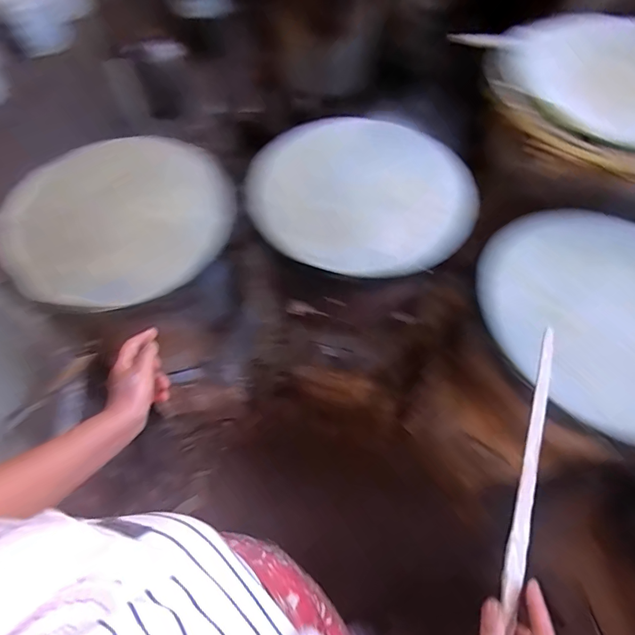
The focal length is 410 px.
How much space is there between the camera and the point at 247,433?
4.352ft

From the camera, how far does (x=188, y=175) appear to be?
709 mm

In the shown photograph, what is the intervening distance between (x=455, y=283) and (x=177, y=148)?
592mm

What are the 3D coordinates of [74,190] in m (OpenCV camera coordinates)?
(-0.399, -0.209, 0.666)

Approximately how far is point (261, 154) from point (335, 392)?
774 millimetres

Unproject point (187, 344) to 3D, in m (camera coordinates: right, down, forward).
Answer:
(-0.267, 0.056, 0.831)

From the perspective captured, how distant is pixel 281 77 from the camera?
4.972 ft

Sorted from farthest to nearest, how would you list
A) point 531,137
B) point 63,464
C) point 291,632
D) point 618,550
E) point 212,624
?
1. point 531,137
2. point 618,550
3. point 63,464
4. point 291,632
5. point 212,624

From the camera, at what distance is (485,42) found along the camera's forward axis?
77.0 centimetres

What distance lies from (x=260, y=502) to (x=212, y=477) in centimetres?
17.1

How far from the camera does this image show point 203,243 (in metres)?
0.688

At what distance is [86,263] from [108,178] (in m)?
0.153

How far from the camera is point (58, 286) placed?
2.130 ft

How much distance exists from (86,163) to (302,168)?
0.380 metres

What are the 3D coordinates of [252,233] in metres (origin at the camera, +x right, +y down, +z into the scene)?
(-0.130, -0.168, 0.813)

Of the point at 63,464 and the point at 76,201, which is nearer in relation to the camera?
the point at 63,464

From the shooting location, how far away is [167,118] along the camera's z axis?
2088 mm

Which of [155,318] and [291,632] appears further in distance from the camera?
[155,318]

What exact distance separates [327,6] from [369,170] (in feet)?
2.922

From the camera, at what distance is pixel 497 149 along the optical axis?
876 mm

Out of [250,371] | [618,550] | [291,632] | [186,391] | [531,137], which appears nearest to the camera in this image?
[291,632]

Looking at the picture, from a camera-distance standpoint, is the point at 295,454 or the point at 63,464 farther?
the point at 295,454

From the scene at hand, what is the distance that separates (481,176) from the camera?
0.924 m
